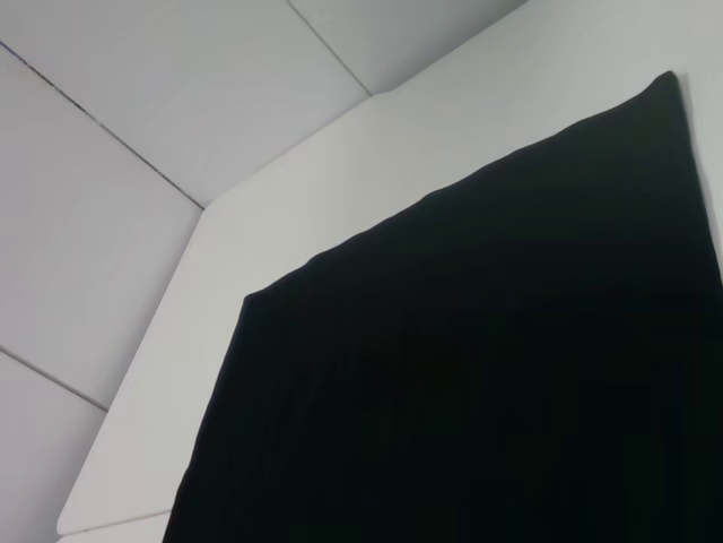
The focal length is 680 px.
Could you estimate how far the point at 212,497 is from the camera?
0.627 meters

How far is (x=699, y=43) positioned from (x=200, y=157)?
0.796 metres

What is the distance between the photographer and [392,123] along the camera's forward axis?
0.879 metres

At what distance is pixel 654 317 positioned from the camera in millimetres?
414

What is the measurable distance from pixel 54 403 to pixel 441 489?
2.223 feet

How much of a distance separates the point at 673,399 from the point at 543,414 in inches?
3.11

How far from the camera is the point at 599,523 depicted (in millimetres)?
359

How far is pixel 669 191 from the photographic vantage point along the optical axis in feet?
1.533

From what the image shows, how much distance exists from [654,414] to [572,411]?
50 mm

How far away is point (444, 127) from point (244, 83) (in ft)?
1.228

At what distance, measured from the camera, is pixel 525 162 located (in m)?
0.600

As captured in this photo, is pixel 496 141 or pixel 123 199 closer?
pixel 496 141

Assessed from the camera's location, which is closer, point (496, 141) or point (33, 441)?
point (496, 141)

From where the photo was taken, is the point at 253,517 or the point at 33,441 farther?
the point at 33,441

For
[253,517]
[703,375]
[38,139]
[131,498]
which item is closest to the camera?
[703,375]

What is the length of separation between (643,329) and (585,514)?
116 millimetres

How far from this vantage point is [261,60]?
0.974 metres

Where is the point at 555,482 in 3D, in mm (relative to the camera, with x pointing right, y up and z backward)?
(106, -119, -392)

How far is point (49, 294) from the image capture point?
96.9cm

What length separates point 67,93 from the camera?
1.059 meters

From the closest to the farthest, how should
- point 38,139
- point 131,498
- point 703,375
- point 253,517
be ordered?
point 703,375, point 253,517, point 131,498, point 38,139

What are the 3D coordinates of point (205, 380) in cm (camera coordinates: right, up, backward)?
(-19.1, -12.5, -79.9)

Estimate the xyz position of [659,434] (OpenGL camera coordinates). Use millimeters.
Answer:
(154, -86, -367)
